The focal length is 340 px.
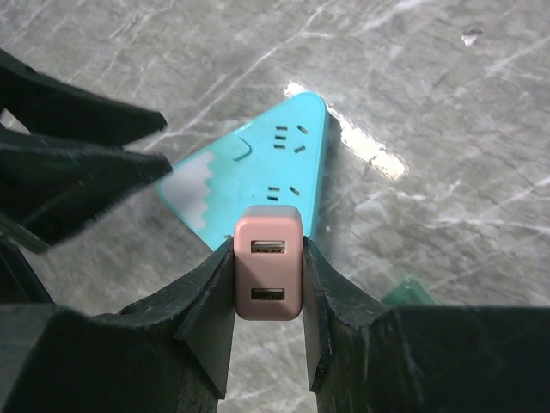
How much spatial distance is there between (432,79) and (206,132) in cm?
18.2

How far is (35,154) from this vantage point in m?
0.16

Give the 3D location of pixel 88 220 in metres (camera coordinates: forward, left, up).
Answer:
(0.195, 0.112, -0.009)

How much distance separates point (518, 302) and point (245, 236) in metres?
0.18

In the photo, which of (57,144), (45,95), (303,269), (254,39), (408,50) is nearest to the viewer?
(303,269)

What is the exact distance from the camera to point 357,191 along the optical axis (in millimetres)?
244

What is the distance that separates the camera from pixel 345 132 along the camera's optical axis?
0.821 ft

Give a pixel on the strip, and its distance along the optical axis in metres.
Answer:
[259,172], 0.234 metres

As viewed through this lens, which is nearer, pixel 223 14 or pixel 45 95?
pixel 45 95

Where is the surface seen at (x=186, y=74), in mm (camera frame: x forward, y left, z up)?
(306, 86, 118)

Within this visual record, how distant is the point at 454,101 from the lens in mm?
225

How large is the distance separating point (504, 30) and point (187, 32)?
9.93 inches

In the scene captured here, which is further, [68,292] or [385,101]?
[68,292]

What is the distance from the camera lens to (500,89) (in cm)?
21.5

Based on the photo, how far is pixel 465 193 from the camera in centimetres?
21.9

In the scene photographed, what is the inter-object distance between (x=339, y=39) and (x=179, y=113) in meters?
0.15

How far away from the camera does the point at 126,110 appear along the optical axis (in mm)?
222

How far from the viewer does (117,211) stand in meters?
0.33

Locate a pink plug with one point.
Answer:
[268, 274]
